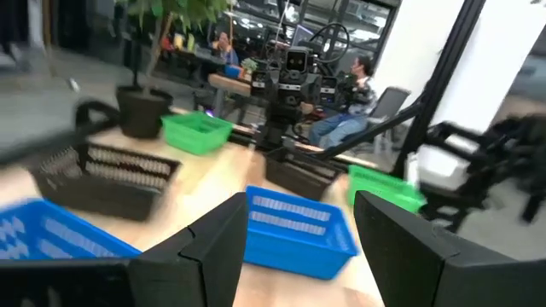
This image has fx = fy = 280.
Input: Forward distance along the gripper's axis, fingertips to the blue basket near (300, 241)? Round it. Spell it out.
Output: sixteen centimetres
Input: In the camera's picture, would you move the gripper up or down to point at the blue basket near (300, 241)?
Output: down
